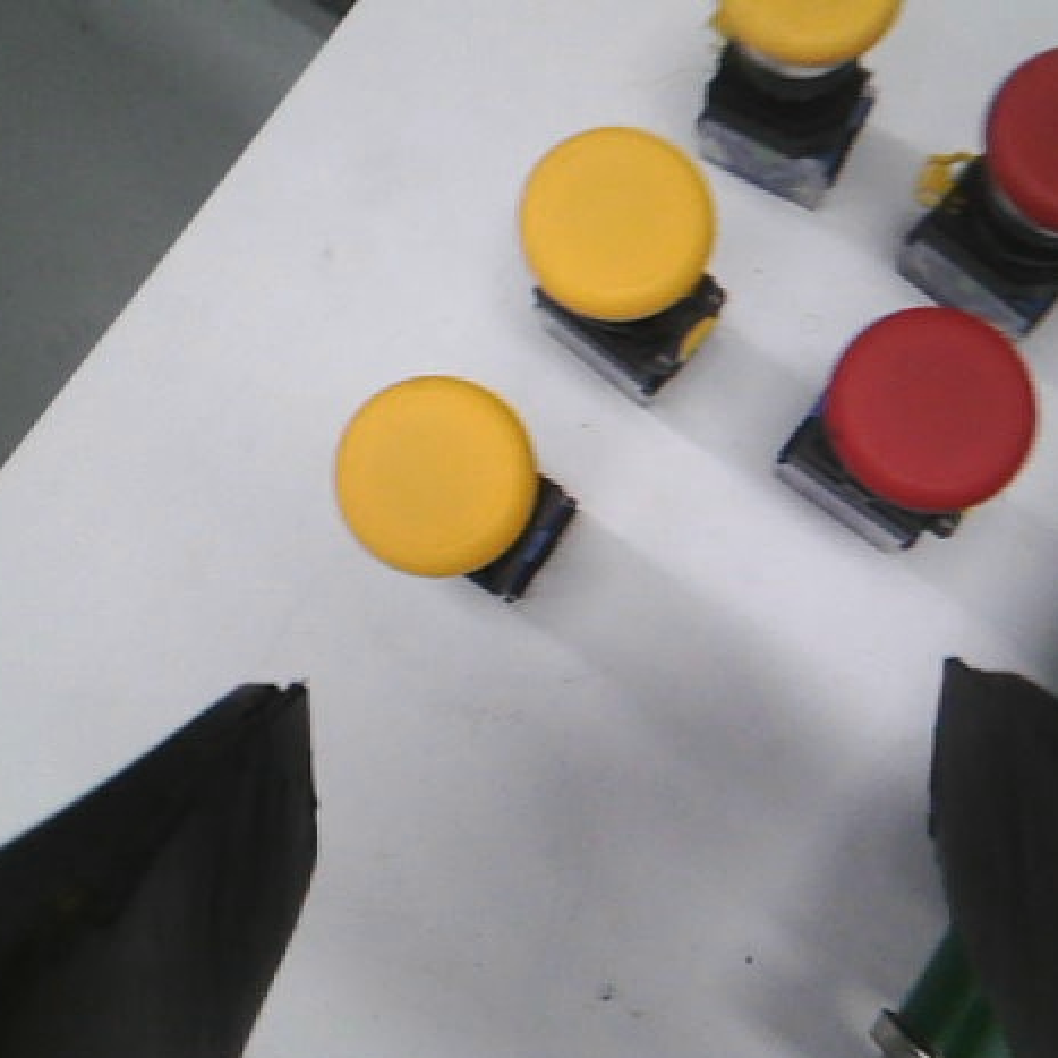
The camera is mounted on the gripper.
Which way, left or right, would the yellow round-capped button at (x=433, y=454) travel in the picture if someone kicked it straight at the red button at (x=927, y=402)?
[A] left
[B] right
B
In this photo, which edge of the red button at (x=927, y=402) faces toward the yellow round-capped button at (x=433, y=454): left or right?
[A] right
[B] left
B
